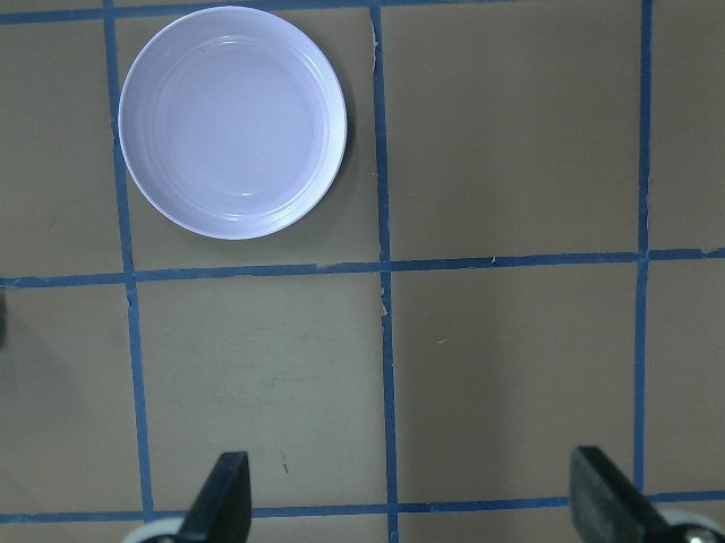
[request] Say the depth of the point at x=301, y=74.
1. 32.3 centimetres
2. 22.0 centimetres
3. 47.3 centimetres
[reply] 3.
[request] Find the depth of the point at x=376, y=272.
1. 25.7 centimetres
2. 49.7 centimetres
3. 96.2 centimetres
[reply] 2.
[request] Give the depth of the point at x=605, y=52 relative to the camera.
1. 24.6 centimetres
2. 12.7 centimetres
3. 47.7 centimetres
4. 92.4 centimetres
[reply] 3.
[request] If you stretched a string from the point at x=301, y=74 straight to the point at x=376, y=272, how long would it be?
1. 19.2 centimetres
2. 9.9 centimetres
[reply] 1.
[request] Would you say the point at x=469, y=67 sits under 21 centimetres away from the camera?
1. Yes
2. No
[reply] 2.
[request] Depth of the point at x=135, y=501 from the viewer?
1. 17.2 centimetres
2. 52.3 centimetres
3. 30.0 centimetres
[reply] 2.
